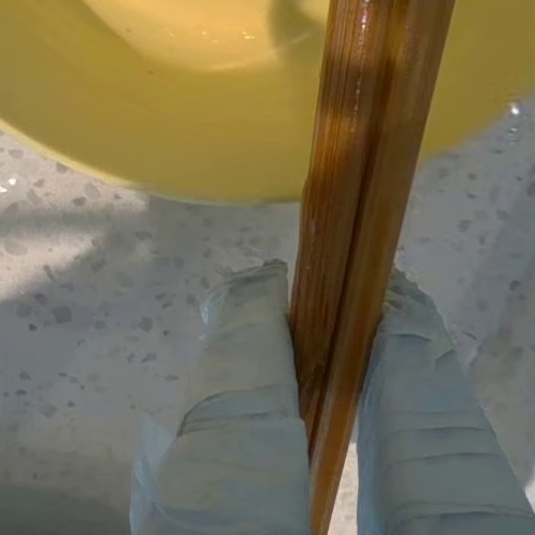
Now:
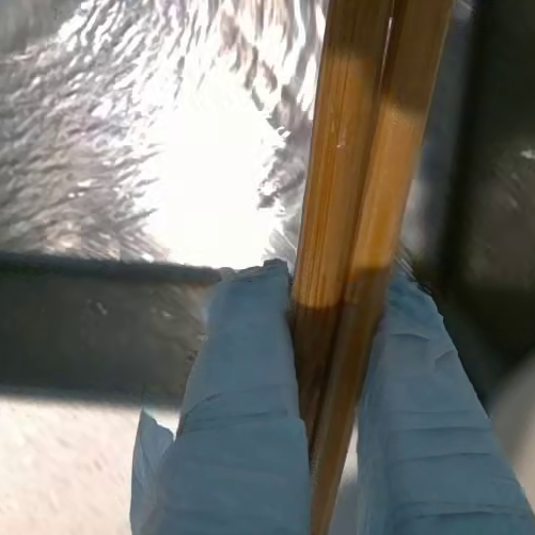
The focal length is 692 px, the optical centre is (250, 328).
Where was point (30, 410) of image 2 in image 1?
out of view
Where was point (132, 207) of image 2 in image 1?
out of view
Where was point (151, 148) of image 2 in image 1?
out of view
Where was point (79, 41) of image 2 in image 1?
out of view
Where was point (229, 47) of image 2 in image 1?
out of view
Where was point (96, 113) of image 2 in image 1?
out of view
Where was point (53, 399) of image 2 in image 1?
out of view
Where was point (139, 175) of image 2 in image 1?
out of view
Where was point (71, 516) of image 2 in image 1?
out of view
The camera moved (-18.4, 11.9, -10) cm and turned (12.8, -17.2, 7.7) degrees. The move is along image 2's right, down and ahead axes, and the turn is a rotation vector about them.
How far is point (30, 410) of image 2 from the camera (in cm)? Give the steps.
In image 1: out of view, so can't triangulate
Estimated depth ≈ 34.9 cm
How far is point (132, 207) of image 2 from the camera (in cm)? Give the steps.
In image 1: out of view, so can't triangulate
Estimated depth ≈ 53.1 cm
